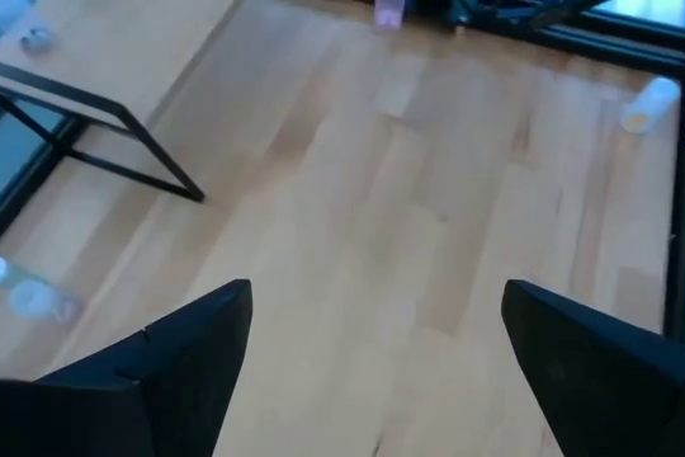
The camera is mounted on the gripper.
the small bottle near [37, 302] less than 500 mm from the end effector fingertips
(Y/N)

Y

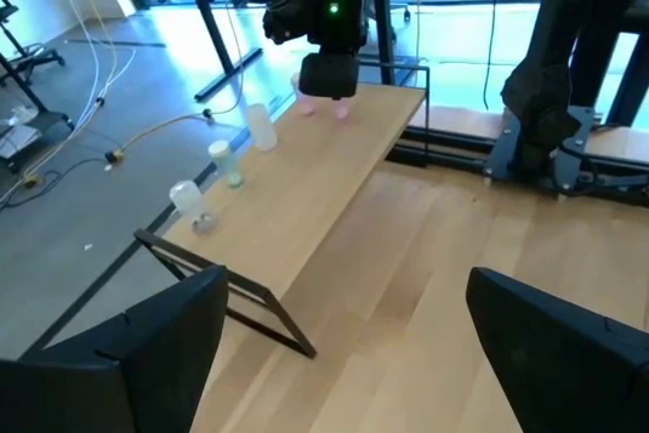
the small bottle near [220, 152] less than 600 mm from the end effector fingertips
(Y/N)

Y

